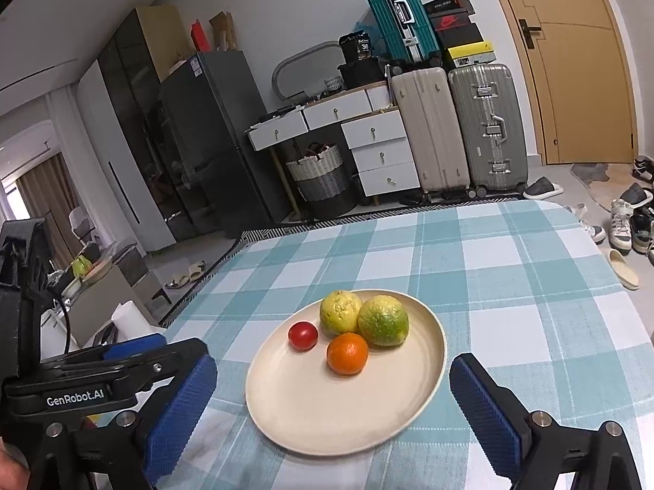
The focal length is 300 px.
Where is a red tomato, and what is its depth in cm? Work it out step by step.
Location: (303, 336)
Endpoints: (303, 321), (303, 352)
Apparent span = 352 - 321 = 31 px
True span ≈ 3.7 cm
Distance = focal length * true span / apparent span = 300 * 3.7 / 31 = 35.8 cm
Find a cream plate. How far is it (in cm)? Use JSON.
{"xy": [320, 420], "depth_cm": 26.1}
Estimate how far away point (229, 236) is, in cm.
261.5
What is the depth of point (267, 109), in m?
2.276
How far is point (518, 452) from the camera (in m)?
0.057
